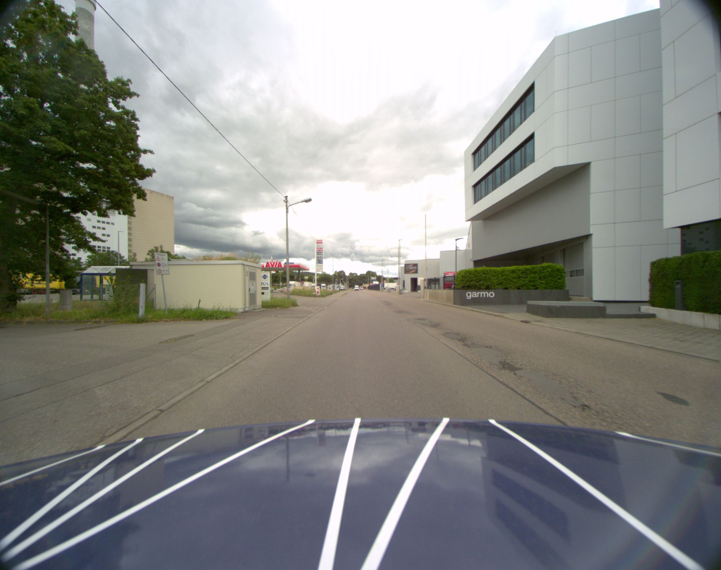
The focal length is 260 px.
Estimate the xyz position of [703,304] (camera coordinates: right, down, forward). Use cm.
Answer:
(1025, 60, 789)

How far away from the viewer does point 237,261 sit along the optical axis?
15.3 m

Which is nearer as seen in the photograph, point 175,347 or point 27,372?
point 27,372

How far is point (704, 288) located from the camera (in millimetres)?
7818

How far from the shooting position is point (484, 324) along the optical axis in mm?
10769

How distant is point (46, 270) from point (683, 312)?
26.0 m

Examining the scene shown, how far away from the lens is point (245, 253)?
1551 centimetres

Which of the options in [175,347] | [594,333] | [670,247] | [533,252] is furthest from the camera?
[533,252]

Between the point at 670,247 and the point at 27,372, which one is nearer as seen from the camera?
the point at 27,372

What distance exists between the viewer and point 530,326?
393 inches

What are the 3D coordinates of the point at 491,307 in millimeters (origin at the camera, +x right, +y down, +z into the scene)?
(8185, 1433, 16459)

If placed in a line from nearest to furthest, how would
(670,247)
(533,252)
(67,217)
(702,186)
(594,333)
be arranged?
1. (594,333)
2. (702,186)
3. (67,217)
4. (670,247)
5. (533,252)

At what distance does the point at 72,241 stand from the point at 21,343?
356 inches

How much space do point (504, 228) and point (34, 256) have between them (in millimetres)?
31739

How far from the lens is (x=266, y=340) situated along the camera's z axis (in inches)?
326

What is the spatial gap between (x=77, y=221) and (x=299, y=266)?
32.8 m

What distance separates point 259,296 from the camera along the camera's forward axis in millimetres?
16618

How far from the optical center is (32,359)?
19.3 feet

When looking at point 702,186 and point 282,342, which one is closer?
point 282,342

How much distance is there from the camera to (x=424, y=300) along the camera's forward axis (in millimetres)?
25813

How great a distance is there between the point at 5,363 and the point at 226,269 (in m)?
8.91

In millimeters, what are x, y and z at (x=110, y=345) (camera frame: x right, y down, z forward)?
(-7091, 1721, 7323)

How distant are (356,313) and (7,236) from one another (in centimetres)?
1647
